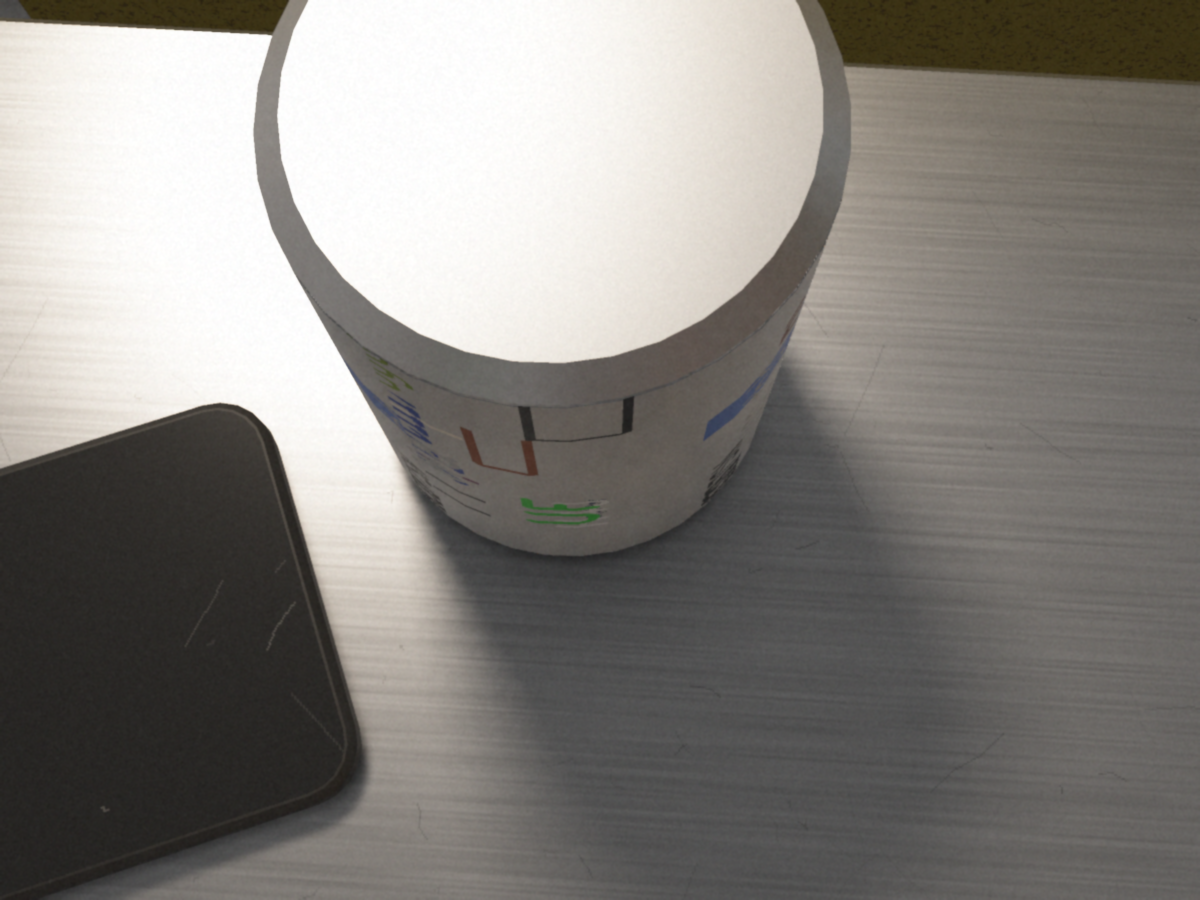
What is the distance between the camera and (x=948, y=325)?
29.3cm

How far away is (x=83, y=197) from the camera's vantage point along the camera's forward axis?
30.0cm

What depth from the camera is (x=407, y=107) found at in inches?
7.26

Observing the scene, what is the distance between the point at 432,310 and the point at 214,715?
11.9cm

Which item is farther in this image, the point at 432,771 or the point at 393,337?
the point at 432,771

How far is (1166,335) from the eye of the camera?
0.292 metres

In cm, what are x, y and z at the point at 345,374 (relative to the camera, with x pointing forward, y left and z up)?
(29.1, 4.9, 1.4)

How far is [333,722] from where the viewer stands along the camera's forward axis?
267 millimetres

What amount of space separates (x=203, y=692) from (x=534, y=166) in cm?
13.1

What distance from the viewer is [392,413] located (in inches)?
8.43

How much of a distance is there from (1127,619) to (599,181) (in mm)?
151

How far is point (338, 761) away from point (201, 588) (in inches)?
1.57

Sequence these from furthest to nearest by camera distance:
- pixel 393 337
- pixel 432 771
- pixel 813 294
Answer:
pixel 813 294 > pixel 432 771 > pixel 393 337

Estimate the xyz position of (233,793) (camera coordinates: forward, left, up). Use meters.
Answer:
(0.264, 0.064, -0.060)

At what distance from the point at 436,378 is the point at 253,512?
0.108m

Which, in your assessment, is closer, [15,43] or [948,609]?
[948,609]

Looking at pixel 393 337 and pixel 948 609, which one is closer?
pixel 393 337

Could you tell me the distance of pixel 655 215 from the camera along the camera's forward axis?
181 mm

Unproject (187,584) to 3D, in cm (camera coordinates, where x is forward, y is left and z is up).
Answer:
(27.3, 7.4, -2.4)

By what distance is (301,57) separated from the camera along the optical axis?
0.186m

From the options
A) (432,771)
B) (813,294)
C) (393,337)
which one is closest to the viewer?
(393,337)

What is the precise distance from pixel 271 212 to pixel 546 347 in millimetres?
38

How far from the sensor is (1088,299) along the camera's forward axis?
29.4 cm
